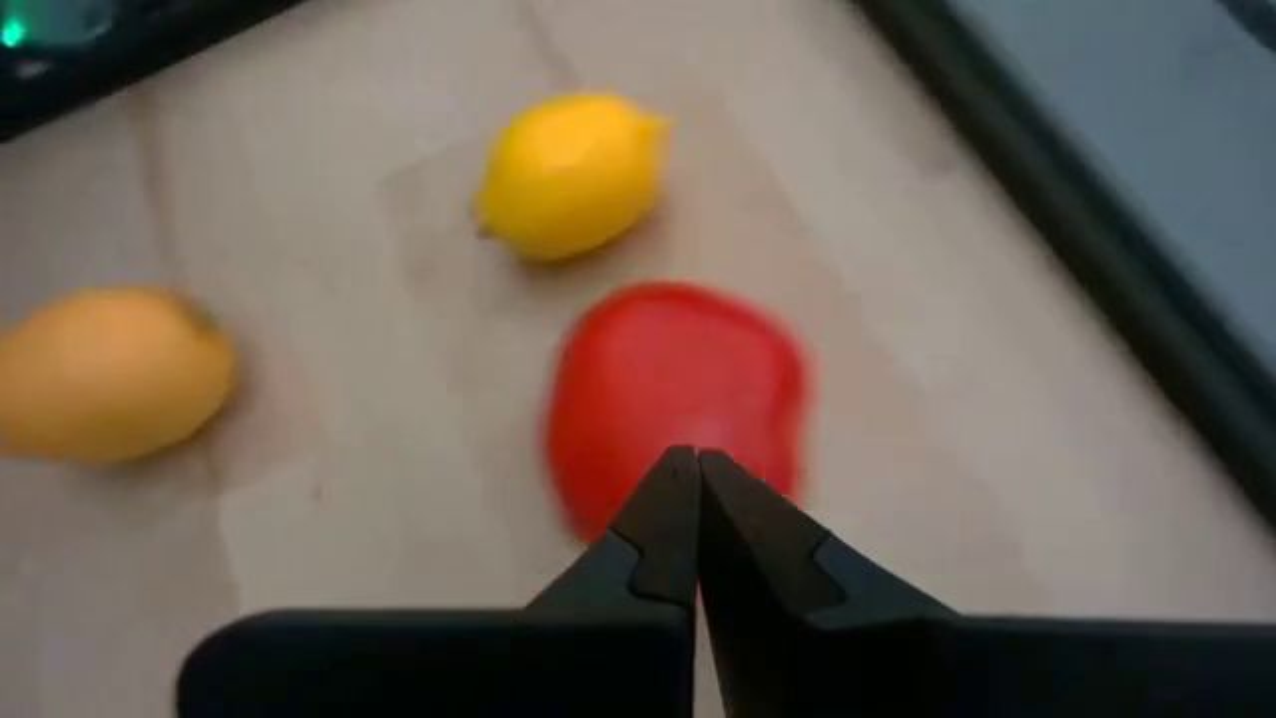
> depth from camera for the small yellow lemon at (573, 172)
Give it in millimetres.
~202 mm
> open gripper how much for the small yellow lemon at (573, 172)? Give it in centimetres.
~5.9 cm
